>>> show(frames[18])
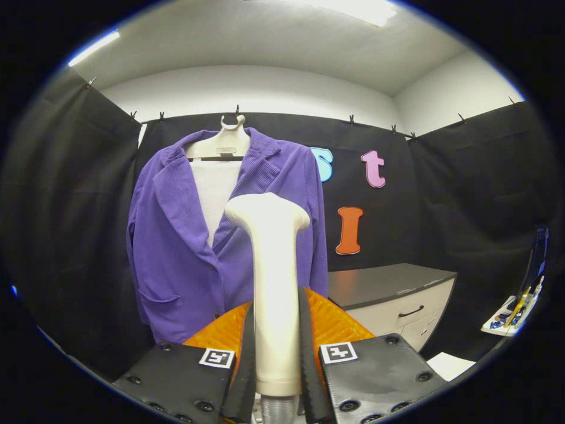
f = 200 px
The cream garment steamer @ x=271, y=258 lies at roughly 132 millimeters from the camera.
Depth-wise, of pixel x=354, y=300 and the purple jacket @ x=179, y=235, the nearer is the purple jacket @ x=179, y=235.
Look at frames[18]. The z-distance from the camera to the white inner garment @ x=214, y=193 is 389 millimeters.
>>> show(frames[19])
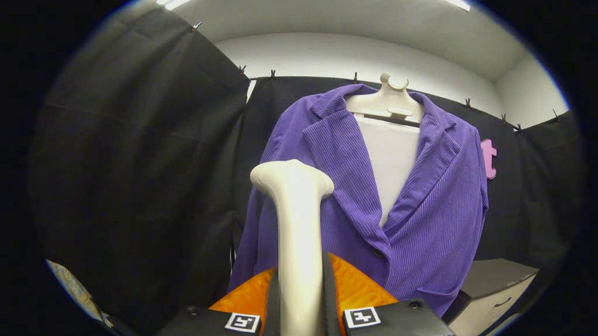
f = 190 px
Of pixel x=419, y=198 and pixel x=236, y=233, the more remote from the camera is pixel x=236, y=233.
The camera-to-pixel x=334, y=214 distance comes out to 254 millimeters.
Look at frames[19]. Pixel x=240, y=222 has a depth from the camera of 1076 millimeters.
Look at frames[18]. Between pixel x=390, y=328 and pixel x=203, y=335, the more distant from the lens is pixel x=390, y=328.
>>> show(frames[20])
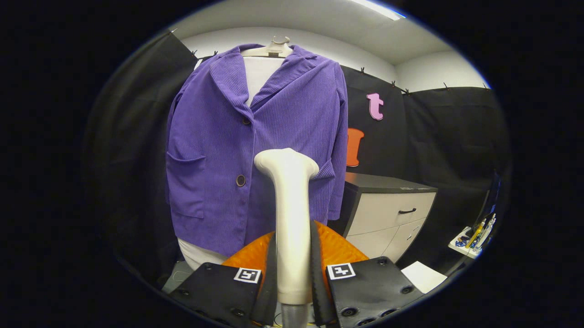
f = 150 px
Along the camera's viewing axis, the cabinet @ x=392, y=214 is 416 millimeters out.
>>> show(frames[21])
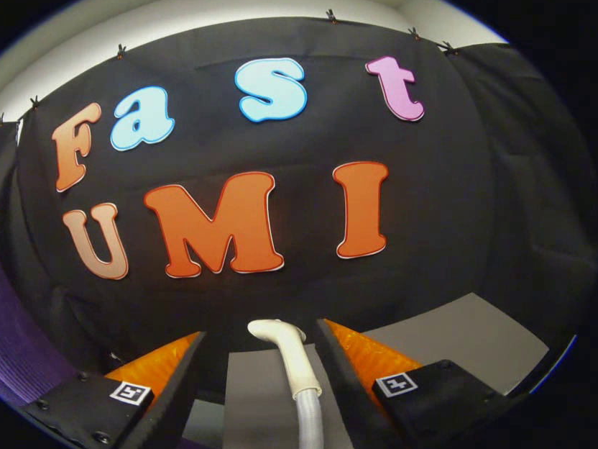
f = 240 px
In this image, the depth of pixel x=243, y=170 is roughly 602 millimeters.
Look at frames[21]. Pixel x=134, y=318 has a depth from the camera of 660 millimeters.
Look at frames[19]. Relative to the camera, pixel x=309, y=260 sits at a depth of 109 millimeters.
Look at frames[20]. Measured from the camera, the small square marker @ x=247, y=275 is 55 millimeters away.
